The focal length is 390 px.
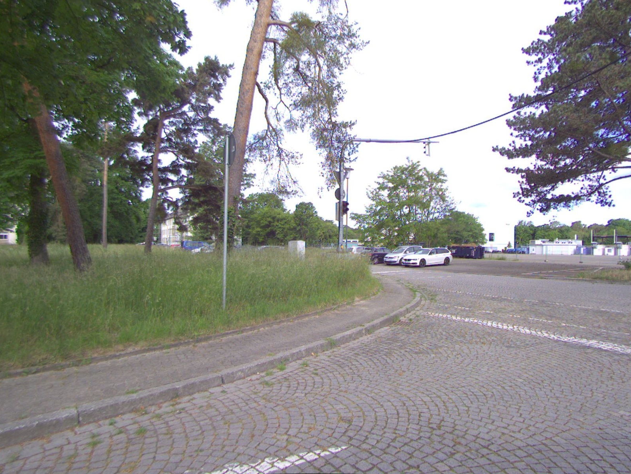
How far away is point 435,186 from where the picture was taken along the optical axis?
41.9 metres

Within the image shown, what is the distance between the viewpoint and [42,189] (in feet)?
48.3

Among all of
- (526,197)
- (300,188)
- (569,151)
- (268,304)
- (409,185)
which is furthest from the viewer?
(409,185)

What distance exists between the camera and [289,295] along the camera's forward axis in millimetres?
8437

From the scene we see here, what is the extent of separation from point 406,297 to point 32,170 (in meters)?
14.8

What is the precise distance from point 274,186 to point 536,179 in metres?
18.8

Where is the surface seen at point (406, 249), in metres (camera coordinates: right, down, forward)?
(7.65, 0.98, 32.60)

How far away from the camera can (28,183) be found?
1523cm

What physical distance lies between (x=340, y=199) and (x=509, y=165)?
11.0 metres

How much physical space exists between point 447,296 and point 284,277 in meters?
6.09

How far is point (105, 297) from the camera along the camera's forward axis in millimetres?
7053

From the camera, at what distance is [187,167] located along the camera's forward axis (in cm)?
2953

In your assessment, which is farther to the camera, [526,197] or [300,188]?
[526,197]

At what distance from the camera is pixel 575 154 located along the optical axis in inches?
972

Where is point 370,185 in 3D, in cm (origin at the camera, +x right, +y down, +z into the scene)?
(598, -547, 4251)

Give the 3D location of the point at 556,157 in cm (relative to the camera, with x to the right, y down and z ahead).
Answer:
(1424, -449, 2300)

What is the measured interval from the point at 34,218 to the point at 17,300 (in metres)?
12.4

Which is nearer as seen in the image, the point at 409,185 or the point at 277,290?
the point at 277,290

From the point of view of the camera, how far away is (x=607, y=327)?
24.2ft

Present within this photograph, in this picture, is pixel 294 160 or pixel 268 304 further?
pixel 294 160

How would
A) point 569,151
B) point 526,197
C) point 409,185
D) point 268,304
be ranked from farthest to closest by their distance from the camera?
point 409,185, point 526,197, point 569,151, point 268,304

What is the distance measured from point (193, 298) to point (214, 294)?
1.19 ft

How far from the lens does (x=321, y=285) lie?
9.59 metres
